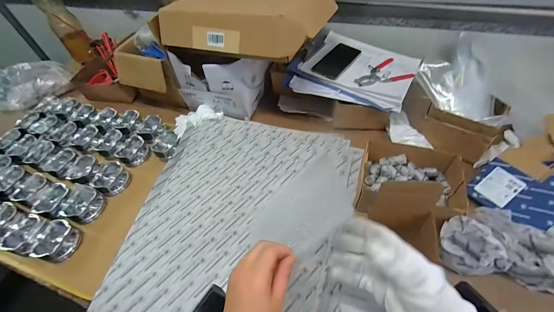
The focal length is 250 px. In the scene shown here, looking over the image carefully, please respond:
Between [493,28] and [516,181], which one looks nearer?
[516,181]

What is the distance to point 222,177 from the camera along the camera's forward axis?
2.174ft

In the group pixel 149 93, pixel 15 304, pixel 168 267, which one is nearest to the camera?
pixel 168 267

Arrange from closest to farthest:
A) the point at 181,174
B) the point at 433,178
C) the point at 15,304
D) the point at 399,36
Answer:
1. the point at 433,178
2. the point at 181,174
3. the point at 399,36
4. the point at 15,304

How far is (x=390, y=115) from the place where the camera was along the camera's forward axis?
72.6 cm

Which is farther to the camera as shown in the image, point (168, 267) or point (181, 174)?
point (181, 174)

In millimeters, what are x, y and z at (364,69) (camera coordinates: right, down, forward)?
(251, -249, 730)

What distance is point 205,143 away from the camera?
2.453ft

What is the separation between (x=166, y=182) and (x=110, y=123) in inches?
13.29

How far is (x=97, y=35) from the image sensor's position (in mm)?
1118

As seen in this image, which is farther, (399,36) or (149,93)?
(149,93)

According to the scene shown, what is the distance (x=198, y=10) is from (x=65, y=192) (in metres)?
0.56

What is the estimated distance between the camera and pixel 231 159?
69.9cm

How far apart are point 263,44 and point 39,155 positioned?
729mm

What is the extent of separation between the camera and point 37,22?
146.1cm

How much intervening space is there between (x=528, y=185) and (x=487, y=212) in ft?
0.57

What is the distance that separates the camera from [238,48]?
0.60 m

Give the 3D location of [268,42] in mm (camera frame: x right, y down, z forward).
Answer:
(-19, -258, 576)

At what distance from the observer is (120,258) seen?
547 millimetres

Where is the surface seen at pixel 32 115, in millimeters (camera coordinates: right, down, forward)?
(-817, -136, 847)

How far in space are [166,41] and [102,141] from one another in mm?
354

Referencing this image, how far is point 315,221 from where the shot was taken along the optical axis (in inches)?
21.80

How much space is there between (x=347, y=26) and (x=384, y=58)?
16.1cm
